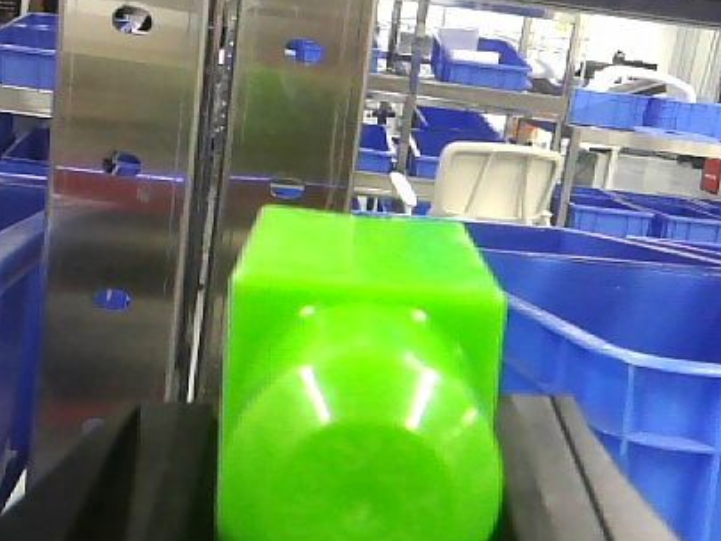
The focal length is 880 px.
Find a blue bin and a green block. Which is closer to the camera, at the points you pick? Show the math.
Blue bin: at (705, 404), depth ≈ 29.7 cm
Green block: at (360, 404), depth ≈ 8.1 cm
Depths: 8.1 < 29.7
Closer to the camera: green block
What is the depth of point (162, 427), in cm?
10.5
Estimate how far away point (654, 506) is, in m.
0.306
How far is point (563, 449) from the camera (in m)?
0.097
